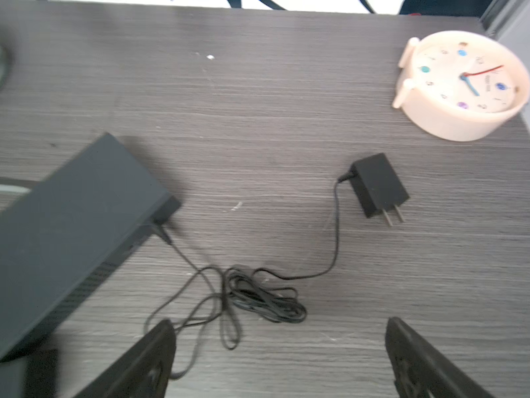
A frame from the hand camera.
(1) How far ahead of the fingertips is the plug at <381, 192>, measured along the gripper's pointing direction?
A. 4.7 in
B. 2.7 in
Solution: A
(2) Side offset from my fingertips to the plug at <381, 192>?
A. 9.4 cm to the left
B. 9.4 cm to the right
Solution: B
